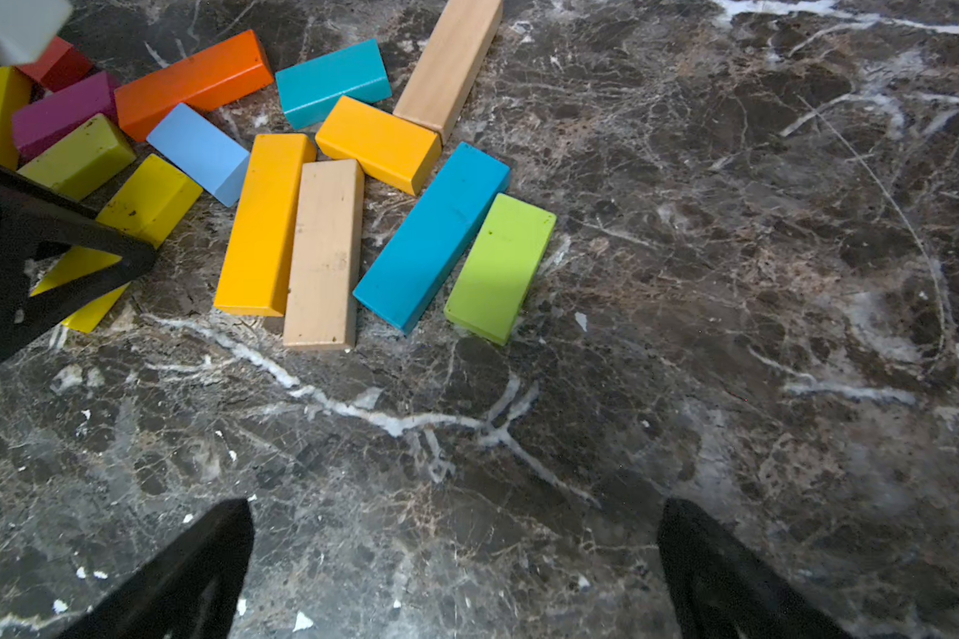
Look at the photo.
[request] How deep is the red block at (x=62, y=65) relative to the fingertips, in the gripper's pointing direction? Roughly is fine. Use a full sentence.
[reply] The gripper's remaining advance to be level with the red block at (x=62, y=65) is 23 cm.
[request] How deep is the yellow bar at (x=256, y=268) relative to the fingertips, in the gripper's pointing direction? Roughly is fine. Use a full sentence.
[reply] The gripper's remaining advance to be level with the yellow bar at (x=256, y=268) is 12 cm.
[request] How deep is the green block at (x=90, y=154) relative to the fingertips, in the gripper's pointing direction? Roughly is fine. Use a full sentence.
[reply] The gripper's remaining advance to be level with the green block at (x=90, y=154) is 17 cm.
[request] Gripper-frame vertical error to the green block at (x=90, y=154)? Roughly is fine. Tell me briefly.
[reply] It's 5 cm up in the gripper's frame.
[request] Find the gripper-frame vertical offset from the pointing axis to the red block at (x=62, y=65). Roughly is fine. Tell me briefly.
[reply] It's 9 cm up in the gripper's frame.
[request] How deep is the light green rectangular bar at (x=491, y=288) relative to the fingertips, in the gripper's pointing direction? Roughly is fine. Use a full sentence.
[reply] The gripper's remaining advance to be level with the light green rectangular bar at (x=491, y=288) is 10 cm.
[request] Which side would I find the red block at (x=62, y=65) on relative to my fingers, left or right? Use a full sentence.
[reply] For alignment with the red block at (x=62, y=65), the direction of travel is left.
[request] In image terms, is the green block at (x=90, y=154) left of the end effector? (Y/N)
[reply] Y
